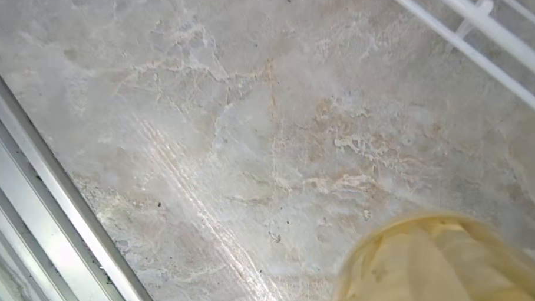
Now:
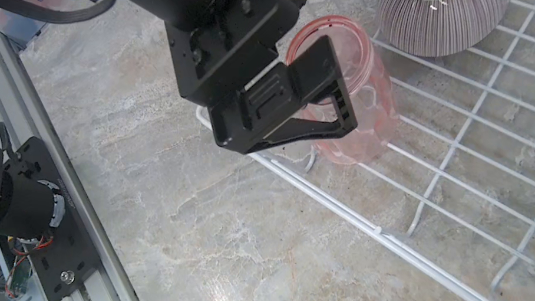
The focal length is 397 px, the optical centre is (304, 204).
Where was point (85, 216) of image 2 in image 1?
out of view
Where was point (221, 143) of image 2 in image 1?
moved
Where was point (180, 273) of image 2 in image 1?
[97, 91]
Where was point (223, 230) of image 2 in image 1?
[162, 25]
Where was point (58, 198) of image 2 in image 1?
out of view
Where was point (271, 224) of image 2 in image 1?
[239, 20]
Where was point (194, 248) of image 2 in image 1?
[116, 53]
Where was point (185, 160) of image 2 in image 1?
out of view
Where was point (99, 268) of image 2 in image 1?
out of view
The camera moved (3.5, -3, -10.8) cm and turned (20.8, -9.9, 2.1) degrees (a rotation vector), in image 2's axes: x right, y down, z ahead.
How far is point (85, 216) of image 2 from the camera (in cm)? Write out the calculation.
In image 1: out of view, so can't triangulate
Estimated depth ≈ 44.9 cm
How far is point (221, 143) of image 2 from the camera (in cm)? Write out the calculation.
In image 1: it moved, so can't triangulate
Estimated depth ≈ 19.4 cm
